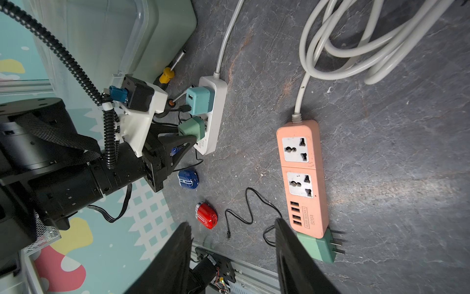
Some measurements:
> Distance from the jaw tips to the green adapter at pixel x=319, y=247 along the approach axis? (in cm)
9.7 cm
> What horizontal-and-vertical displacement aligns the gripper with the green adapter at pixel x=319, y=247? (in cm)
13.4 cm to the right, then 16.0 cm down
